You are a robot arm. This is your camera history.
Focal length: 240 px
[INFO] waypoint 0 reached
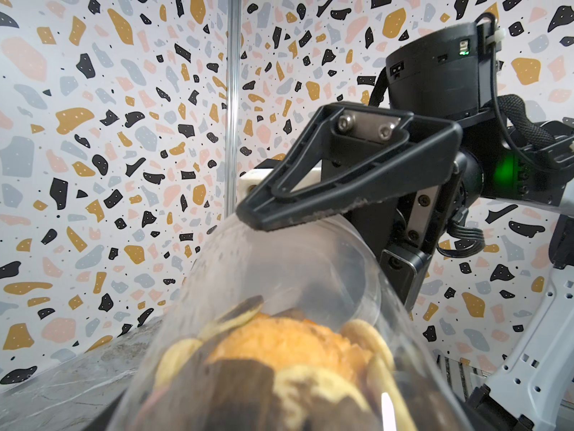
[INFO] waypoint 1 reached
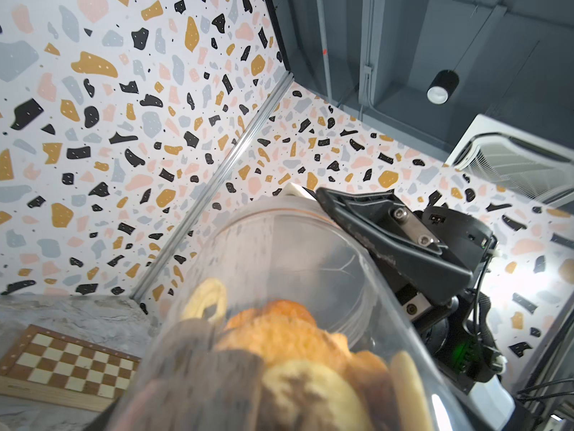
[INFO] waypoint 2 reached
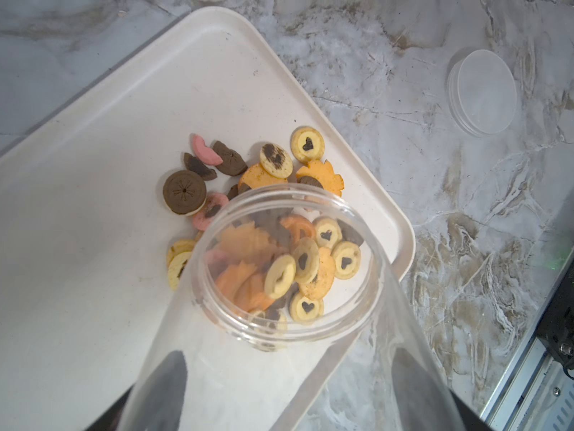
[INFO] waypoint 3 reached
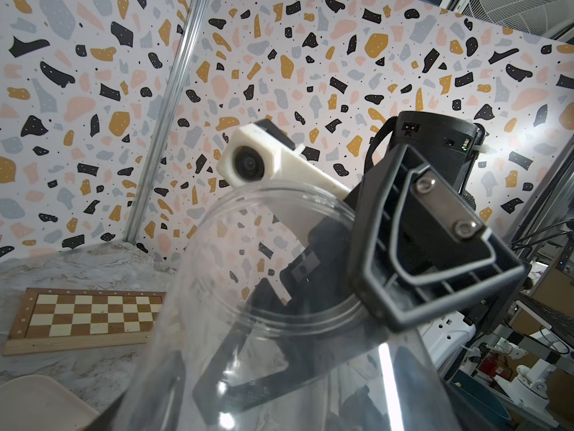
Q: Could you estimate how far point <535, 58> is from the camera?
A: Roughly 58.1 cm.
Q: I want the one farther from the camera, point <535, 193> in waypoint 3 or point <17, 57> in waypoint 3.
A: Point <535, 193> in waypoint 3.
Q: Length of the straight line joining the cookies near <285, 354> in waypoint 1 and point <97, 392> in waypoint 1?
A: Estimated: 55.4 cm.
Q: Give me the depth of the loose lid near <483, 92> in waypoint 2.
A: Maybe 27.5 cm.
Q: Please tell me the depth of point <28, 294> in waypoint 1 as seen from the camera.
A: 55.8 cm, roughly.
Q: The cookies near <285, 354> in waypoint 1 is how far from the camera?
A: Depth: 6.5 cm.
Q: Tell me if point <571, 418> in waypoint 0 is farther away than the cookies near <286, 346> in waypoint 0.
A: yes
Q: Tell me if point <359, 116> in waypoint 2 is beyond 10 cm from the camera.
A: yes
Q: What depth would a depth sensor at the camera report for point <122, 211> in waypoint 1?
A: Estimated at 66.2 cm.
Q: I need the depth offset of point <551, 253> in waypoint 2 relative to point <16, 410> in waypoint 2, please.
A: 14.3 cm behind.
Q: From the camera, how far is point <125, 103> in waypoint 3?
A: 62.9 cm or so.
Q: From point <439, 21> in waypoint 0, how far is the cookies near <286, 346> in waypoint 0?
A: The distance is about 78.2 cm.
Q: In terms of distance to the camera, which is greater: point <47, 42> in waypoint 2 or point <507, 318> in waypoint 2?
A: The more distant is point <507, 318> in waypoint 2.
